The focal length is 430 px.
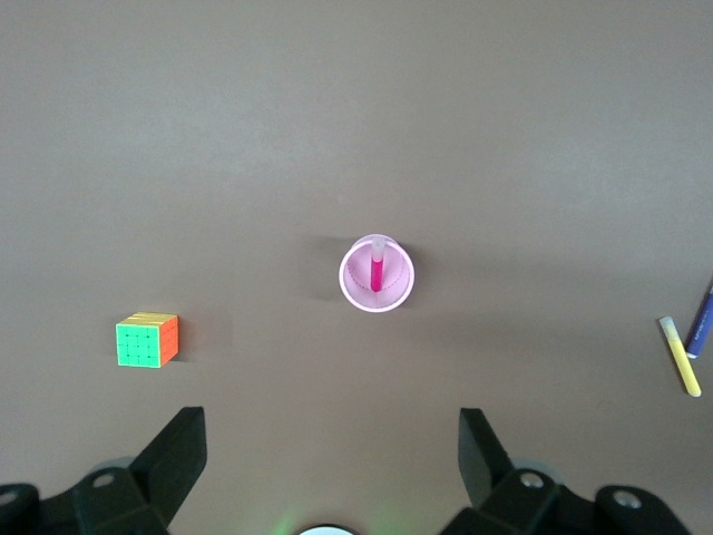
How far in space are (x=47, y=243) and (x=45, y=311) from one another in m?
0.104

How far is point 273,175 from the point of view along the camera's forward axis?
59.8 cm

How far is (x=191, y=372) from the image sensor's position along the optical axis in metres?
0.654

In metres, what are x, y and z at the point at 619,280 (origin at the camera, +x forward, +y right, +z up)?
(0.615, 0.374, -0.012)

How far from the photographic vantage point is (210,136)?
0.590 metres

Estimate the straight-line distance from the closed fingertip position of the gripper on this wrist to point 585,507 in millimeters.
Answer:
89

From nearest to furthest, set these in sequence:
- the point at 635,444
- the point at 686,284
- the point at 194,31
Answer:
the point at 194,31, the point at 686,284, the point at 635,444

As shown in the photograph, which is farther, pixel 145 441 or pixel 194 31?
pixel 145 441

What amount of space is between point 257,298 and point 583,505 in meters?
0.565

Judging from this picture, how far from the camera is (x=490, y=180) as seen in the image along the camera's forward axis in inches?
23.35

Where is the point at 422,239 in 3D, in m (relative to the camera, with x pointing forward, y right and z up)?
(0.610, 0.089, 0.047)

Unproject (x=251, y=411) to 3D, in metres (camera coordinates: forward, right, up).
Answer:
(0.664, -0.167, -0.215)

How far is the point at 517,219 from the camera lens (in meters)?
0.602

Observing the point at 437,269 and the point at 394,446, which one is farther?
the point at 394,446

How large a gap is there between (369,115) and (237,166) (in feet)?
0.635

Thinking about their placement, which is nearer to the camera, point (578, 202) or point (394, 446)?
point (578, 202)

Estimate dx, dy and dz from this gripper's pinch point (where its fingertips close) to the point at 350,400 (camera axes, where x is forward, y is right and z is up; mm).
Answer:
(493, -4, -133)

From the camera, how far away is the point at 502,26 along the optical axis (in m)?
0.556

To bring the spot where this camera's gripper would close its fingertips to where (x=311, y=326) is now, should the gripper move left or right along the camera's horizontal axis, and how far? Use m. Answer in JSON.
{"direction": "left", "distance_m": 0.061}

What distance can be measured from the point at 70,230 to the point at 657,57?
0.838 meters

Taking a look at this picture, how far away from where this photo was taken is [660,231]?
1.973 ft

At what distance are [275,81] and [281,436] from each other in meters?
0.519

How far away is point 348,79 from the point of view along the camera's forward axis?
573 mm

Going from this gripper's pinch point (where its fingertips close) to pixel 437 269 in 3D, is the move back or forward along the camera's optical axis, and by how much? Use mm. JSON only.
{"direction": "forward", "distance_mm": 453}

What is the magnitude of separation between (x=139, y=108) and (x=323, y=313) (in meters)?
0.380

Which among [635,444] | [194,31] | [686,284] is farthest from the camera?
[635,444]

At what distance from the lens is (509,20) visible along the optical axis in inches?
21.83
